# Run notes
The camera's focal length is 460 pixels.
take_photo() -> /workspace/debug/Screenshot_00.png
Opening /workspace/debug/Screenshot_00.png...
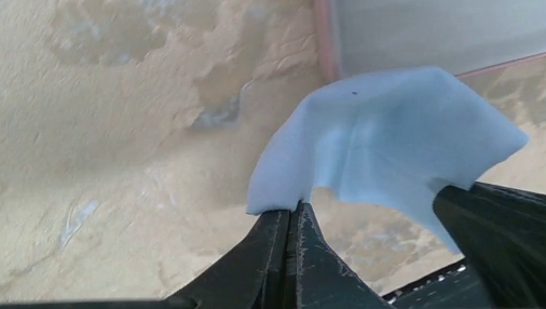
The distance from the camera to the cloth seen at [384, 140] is 0.175 m.
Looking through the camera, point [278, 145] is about 0.140 m away.
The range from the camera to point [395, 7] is 0.184 m.
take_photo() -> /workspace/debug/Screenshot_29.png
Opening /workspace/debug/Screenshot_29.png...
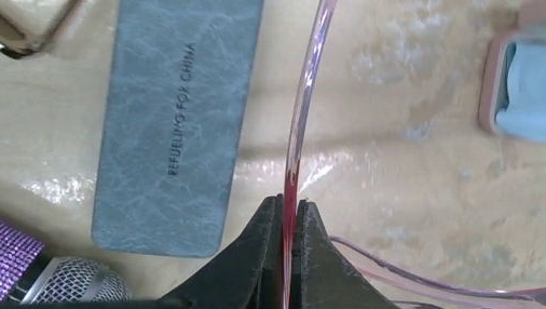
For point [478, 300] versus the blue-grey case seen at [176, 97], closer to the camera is the blue-grey case seen at [176, 97].
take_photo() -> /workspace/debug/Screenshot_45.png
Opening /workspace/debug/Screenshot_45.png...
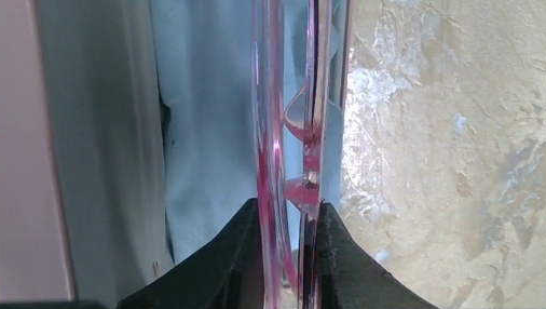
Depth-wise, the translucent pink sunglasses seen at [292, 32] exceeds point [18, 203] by 0.060 m.
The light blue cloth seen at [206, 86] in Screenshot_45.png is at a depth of 0.154 m.
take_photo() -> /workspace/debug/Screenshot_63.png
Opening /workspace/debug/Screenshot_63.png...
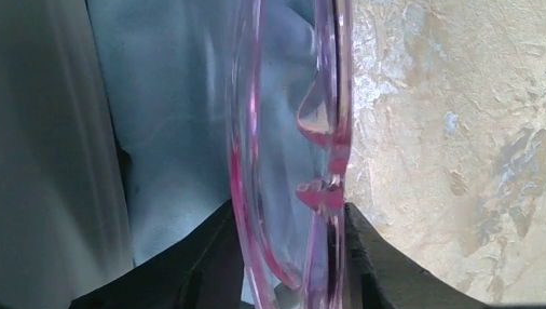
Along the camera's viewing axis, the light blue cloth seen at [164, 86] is 0.128 m out.
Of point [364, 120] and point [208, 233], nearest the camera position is point [208, 233].
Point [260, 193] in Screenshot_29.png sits 0.285 m from the camera.
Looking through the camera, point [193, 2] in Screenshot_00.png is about 0.165 m away.
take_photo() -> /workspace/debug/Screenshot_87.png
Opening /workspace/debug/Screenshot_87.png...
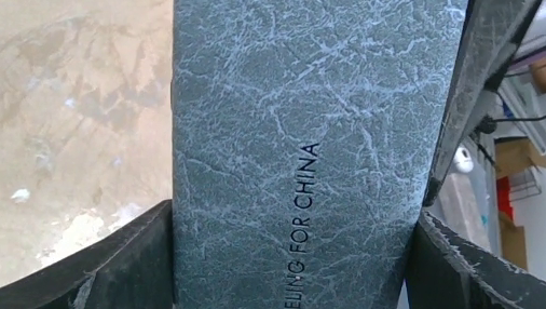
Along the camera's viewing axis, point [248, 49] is 0.100 m out.
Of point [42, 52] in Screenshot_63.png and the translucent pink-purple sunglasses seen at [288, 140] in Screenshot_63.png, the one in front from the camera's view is point [42, 52] in Screenshot_63.png.
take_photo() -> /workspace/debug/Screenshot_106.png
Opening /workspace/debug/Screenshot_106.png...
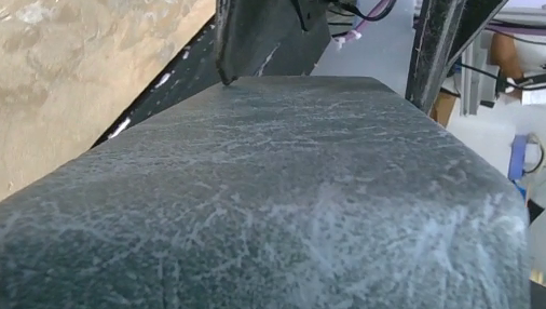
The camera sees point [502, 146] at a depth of 2.744 m.
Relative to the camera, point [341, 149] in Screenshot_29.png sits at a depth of 0.286 m.
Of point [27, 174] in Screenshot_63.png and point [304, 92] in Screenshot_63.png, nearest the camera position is point [27, 174] in Screenshot_63.png.
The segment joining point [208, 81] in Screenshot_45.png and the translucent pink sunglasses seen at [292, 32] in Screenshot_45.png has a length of 0.033 m.
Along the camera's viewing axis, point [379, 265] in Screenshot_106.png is 0.050 m out.
